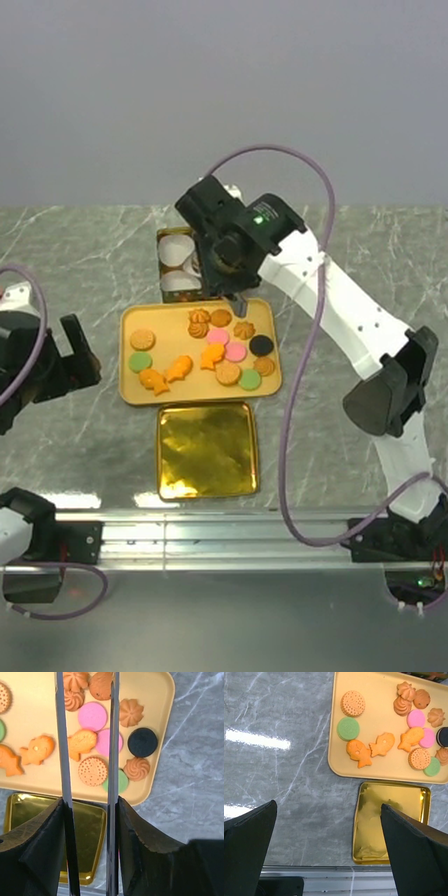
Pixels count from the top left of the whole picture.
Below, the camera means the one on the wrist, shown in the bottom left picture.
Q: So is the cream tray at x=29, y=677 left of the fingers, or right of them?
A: left
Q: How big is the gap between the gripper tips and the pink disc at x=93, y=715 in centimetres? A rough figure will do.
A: 21
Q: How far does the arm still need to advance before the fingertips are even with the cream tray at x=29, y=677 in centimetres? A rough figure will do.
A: 23
